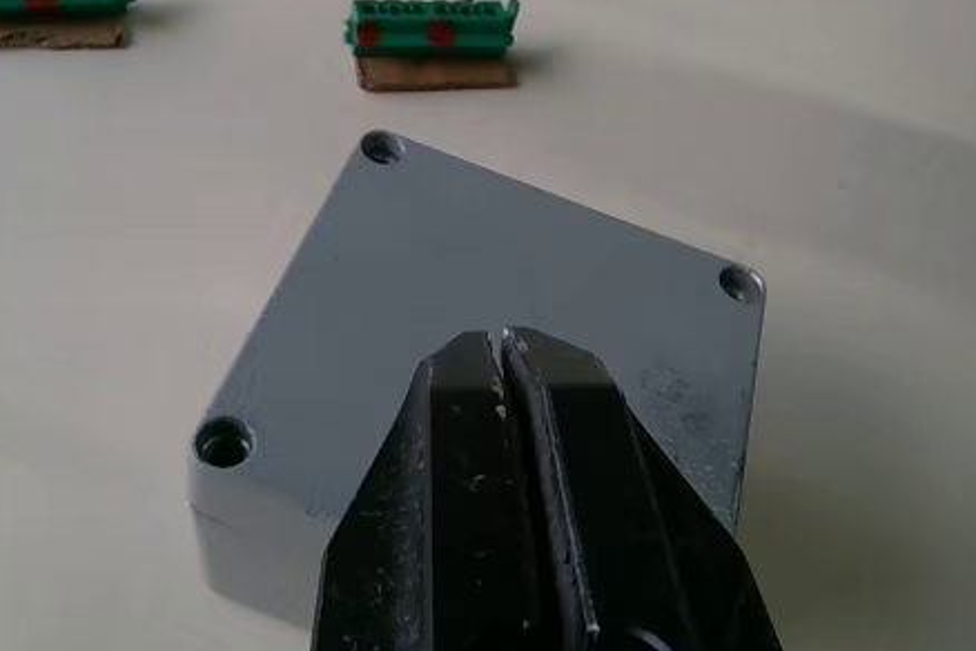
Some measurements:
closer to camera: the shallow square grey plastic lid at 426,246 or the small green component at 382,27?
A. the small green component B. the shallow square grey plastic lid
B

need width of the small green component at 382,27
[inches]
0.6 in.

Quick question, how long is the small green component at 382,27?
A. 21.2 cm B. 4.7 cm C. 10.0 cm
B

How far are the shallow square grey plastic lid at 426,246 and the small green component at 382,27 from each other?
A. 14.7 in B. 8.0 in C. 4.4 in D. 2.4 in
C

